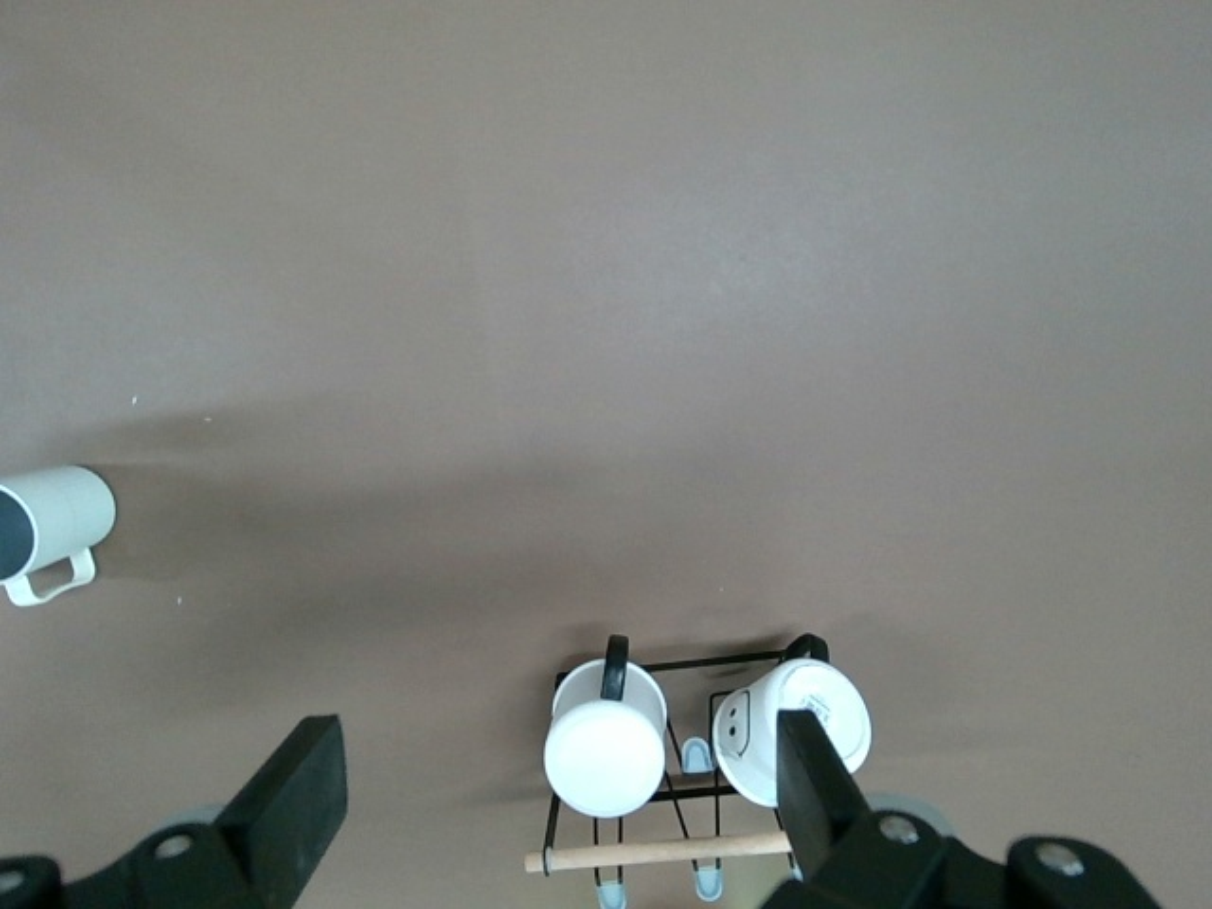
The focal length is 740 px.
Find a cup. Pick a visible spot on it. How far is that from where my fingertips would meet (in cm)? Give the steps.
Where the fingertips would meet: at (562, 724), depth ≈ 16.4 cm
Cup: at (57, 512), depth ≈ 57.9 cm
Forward = object depth - fingertip depth = 57.9 - 16.4 = 41.5 cm
Right of the fingertips ≈ -43.1 cm
Down from the fingertips ≈ -1.6 cm
Straight-line distance = sqrt(forward^2 + right^2 + down^2) = sqrt(41.5^2 + (-43.1)^2 + (-1.6)^2) = 59.9 cm
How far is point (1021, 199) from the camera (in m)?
0.598
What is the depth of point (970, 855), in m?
0.104
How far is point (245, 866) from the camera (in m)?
0.112
